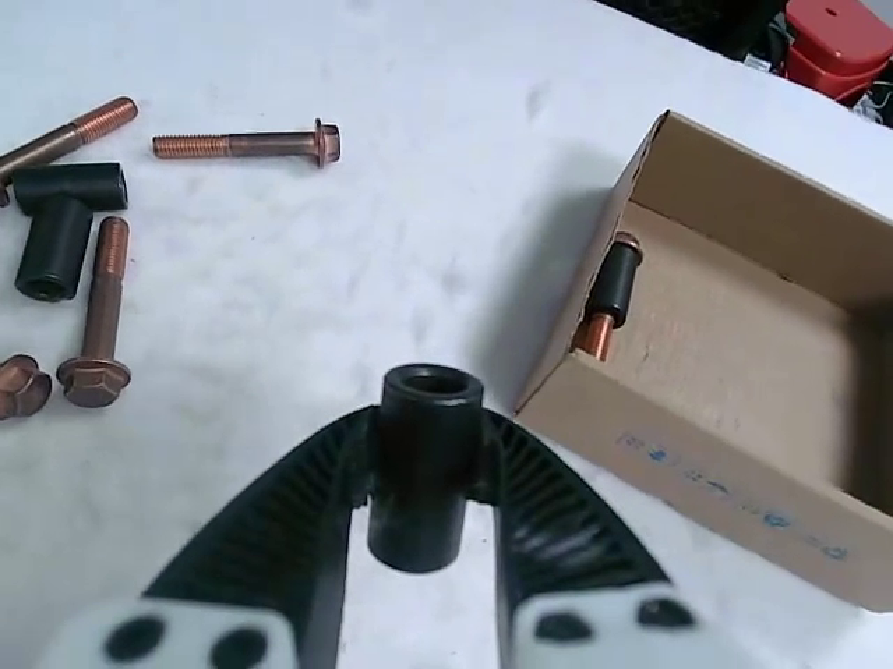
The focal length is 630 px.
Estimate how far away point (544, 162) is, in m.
0.29
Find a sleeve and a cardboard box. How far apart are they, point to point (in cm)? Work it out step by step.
Sleeve: at (423, 481), depth ≈ 11.8 cm
Cardboard box: at (726, 475), depth ≈ 18.7 cm
Offset across the image ≈ 8.9 cm
Depth offset = 18.7 - 11.8 = 6.9 cm
Total distance = √(offset across the image² + depth offset²) = √(8.9² + 6.9²) = 11.3 cm
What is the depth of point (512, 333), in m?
0.24
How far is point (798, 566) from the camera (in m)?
0.20
